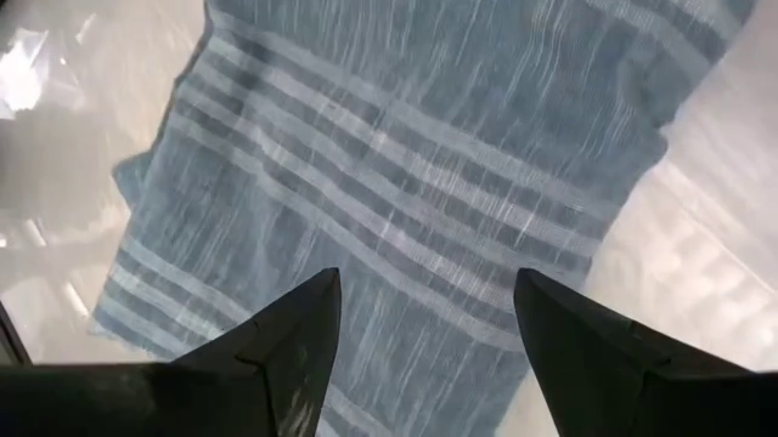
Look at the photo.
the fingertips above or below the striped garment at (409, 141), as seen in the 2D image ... Below.
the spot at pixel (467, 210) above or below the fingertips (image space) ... Above.
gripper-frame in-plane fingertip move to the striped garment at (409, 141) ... Left: 0.2cm, up: 2.4cm.
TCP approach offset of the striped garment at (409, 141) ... 9.7cm.
